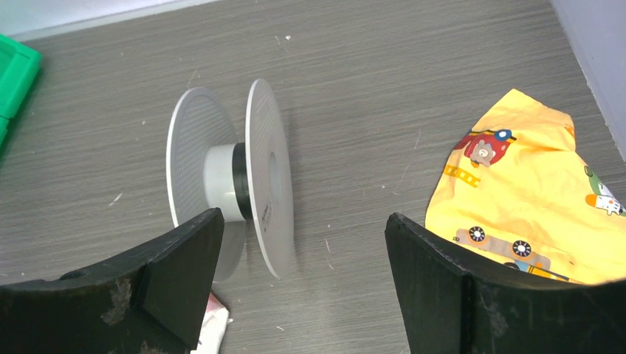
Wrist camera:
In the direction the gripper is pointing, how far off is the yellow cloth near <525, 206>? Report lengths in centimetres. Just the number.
12.4
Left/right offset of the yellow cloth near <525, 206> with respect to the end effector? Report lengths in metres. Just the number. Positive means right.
+0.248
